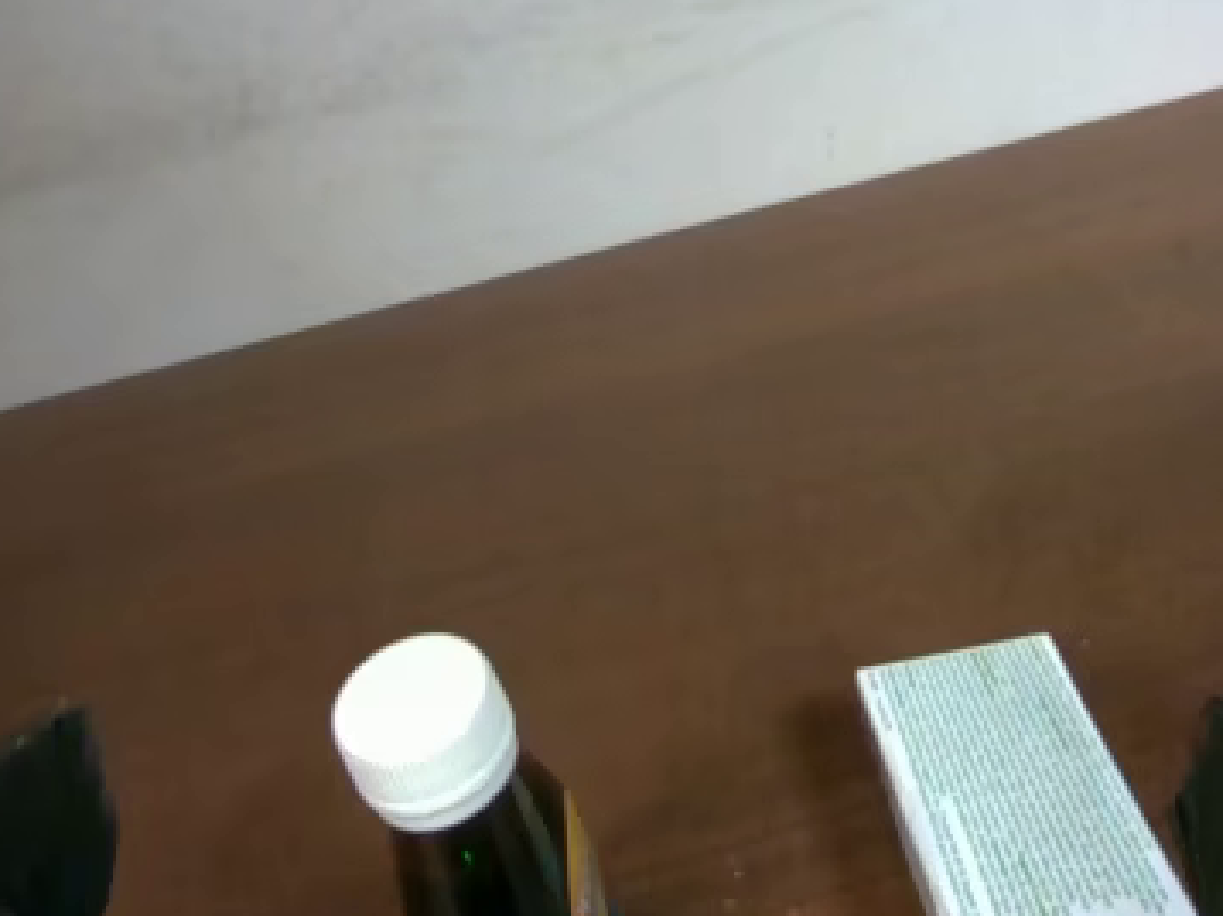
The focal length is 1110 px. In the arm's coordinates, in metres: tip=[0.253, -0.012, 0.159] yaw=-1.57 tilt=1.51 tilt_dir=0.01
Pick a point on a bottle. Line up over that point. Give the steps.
Bottle: pixel (497, 873)
Where the gripper would land: below the picture
Gap right in the picture: about -0.045 m
Gap up in the picture: about 0.053 m
Picture right, in the arm's axes = (cos(yaw), sin(yaw)) = (cos(-1.57), sin(-1.57)) = (0.001, -1.000)
Picture up, in the arm's axes = (-sin(yaw), cos(yaw)) = (1.000, 0.001)
Move = gap right * picture right + gap up * picture up = -0.045 * (0.001, -1.000) + 0.053 * (1.000, 0.001) = (0.053, 0.045) m
Goal = tip + move = (0.253, -0.012) + (0.053, 0.045) = (0.306, 0.033) m
Distance to move = sqrt(0.053^2 + 0.045^2) = 0.070 m
Already lined up (within 0.02 m)? 0.070 >= 0.02, so no
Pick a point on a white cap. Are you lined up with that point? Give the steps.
White cap: pixel (421, 705)
Where the gripper would land: below the picture
Gap right in the picture: about -0.048 m
Gap up in the picture: about 0.059 m
Picture right, in the arm's axes = (cos(yaw), sin(yaw)) = (cos(-1.57), sin(-1.57)) = (0.001, -1.000)
Picture up, in the arm's axes = (-sin(yaw), cos(yaw)) = (1.000, 0.001)
Move = gap right * picture right + gap up * picture up = -0.048 * (0.001, -1.000) + 0.059 * (1.000, 0.001) = (0.059, 0.048) m
Goal = tip + move = (0.253, -0.012) + (0.059, 0.048) = (0.312, 0.036) m
Distance to move = sqrt(0.059^2 + 0.048^2) = 0.076 m
Lined up (within 0.02 m)? 0.076 >= 0.02, so no
